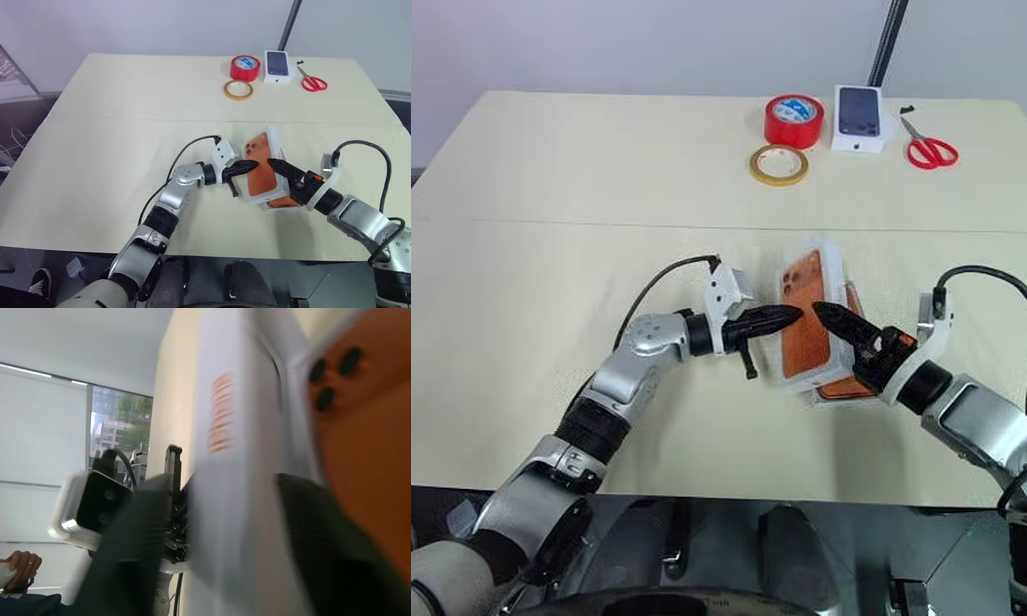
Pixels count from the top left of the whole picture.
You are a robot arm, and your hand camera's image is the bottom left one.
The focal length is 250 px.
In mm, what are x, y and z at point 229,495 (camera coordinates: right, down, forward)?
(10, 13, 94)

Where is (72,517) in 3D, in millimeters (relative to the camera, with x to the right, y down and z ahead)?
(-81, 34, 156)

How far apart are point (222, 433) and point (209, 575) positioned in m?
0.056

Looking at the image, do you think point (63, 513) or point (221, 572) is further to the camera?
point (63, 513)

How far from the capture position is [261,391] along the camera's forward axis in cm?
11.4

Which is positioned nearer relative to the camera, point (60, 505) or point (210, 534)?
point (210, 534)

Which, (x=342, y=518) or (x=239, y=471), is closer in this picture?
(x=342, y=518)

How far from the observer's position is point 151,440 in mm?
755

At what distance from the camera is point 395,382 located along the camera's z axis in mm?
120

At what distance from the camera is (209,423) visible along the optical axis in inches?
4.63

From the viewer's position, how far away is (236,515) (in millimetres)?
88

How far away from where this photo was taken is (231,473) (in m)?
0.097

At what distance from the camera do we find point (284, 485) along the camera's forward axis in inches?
3.56

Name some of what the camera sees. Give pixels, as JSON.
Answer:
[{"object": "phone", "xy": [366, 436]}]

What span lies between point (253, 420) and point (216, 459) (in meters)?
0.022

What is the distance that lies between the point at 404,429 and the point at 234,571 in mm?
103

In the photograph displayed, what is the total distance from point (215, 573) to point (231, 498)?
27 millimetres

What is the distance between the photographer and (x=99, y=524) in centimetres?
16.7
